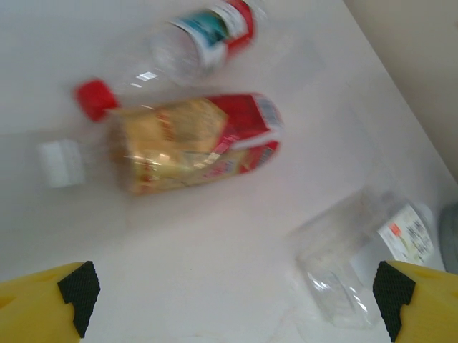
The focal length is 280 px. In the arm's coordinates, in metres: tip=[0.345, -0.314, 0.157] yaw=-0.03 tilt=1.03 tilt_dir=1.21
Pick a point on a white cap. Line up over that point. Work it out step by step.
White cap: pixel (61, 158)
Where the gripper would land: (143, 300)
Offset right in the picture ≈ -0.071 m
Offset up in the picture ≈ 0.075 m
Picture right, in the arm's axes = (cos(yaw), sin(yaw)) = (cos(-0.03), sin(-0.03)) = (1.000, -0.030)
Picture up, in the arm's axes = (-sin(yaw), cos(yaw)) = (0.030, 1.000)
Move = offset right · picture right + offset up · picture up = -0.071 · (1.000, -0.030) + 0.075 · (0.030, 1.000) = (-0.069, 0.077) m
New position = tip + move = (0.345, -0.314) + (-0.069, 0.077) = (0.276, -0.237) m
Distance to move = √((-0.069)² + 0.077²) = 0.103 m
Lined up before moving (within 0.02 m)? 0.103 ≥ 0.02, so no
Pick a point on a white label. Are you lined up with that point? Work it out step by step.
White label: pixel (404, 234)
Where the gripper would land: (143, 300)
Offset right in the picture ≈ 0.245 m
Offset up in the picture ≈ 0.064 m
Picture right, in the arm's axes = (cos(yaw), sin(yaw)) = (cos(-0.03), sin(-0.03)) = (1.000, -0.030)
Picture up, in the arm's axes = (-sin(yaw), cos(yaw)) = (0.030, 1.000)
Move = offset right · picture right + offset up · picture up = 0.245 · (1.000, -0.030) + 0.064 · (0.030, 1.000) = (0.247, 0.057) m
New position = tip + move = (0.345, -0.314) + (0.247, 0.057) = (0.592, -0.257) m
Distance to move = √(0.247² + 0.057²) = 0.253 m
Lined up (within 0.02 m)? 0.253 ≥ 0.02, so no
